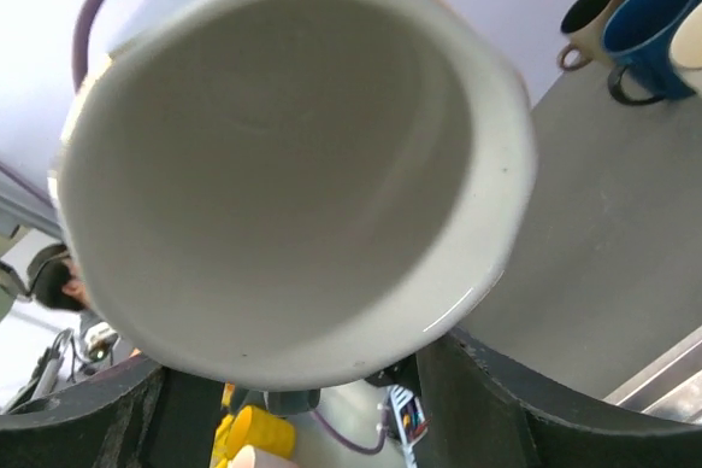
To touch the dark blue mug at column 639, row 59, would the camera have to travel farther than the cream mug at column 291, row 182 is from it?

yes

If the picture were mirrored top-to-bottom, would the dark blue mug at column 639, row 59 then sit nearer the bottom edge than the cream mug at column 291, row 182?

yes

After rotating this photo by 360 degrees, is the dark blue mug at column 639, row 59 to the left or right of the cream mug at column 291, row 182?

right

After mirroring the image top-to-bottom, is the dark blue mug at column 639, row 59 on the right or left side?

right

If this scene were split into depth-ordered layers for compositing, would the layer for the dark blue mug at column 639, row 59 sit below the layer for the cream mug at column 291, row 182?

yes

